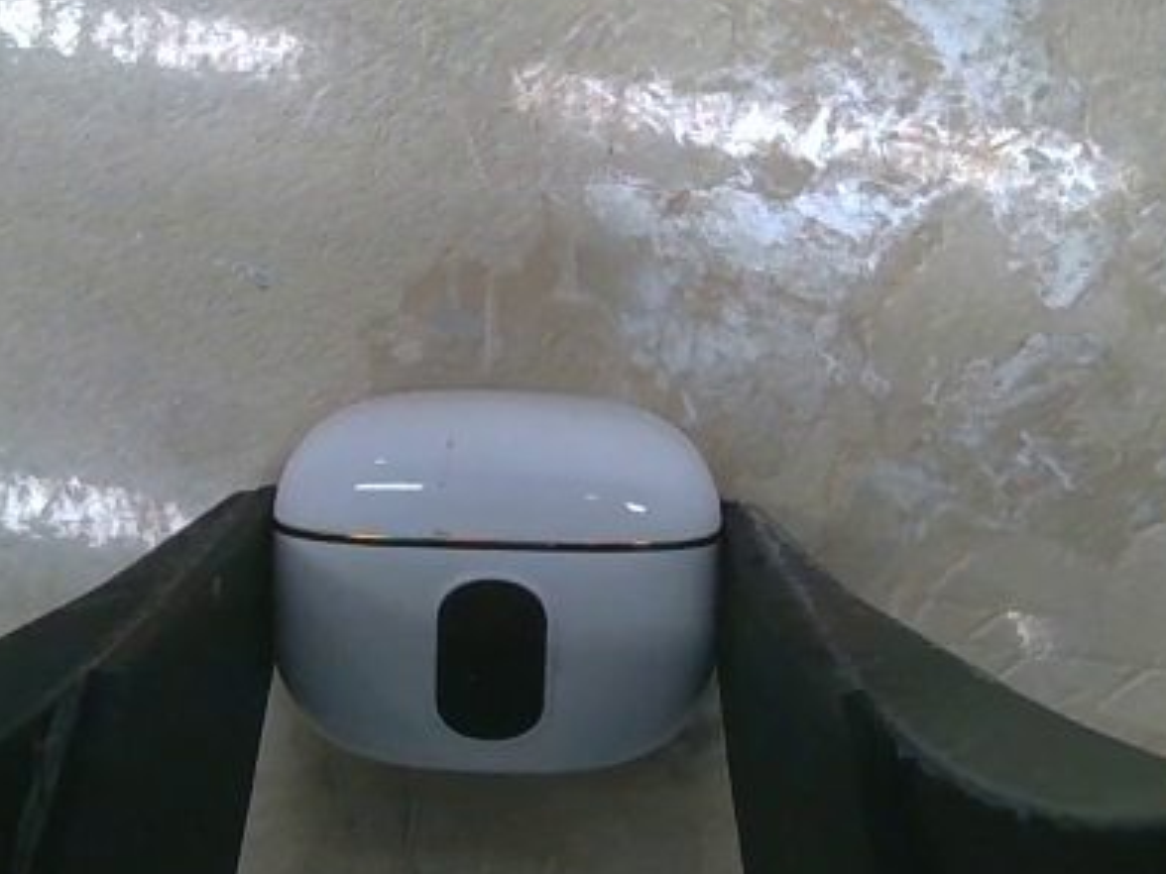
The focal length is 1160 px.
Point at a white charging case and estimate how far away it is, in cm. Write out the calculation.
Pixel: (498, 572)
Edge pixels: (278, 582), (715, 582)
Size in the image = 715 − 278 = 437 px
Physical size ≈ 4.2 cm
Distance from the camera = focal length × physical size ÷ size in the image = 1160 × 4.2 ÷ 437 = 11.1 cm
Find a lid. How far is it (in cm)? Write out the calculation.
Pixel: (504, 468)
Edge pixels: (284, 469), (706, 469)
Size in the image = 706 − 284 = 422 px
Physical size ≈ 4.8 cm
Distance from the camera = focal length × physical size ÷ size in the image = 1160 × 4.8 ÷ 422 = 13.2 cm
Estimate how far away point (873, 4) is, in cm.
14.8
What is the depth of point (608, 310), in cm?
15.0
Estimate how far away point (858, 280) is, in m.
0.150
